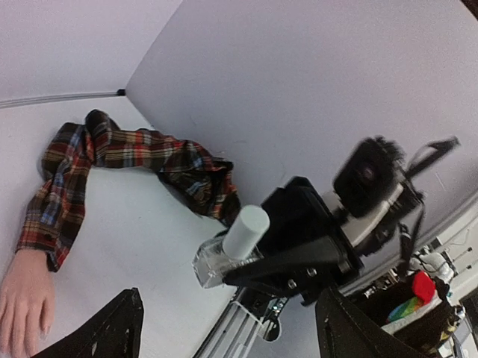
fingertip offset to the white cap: Right by 0.9 centimeters, up by 1.5 centimeters, forward by 3.5 centimeters.
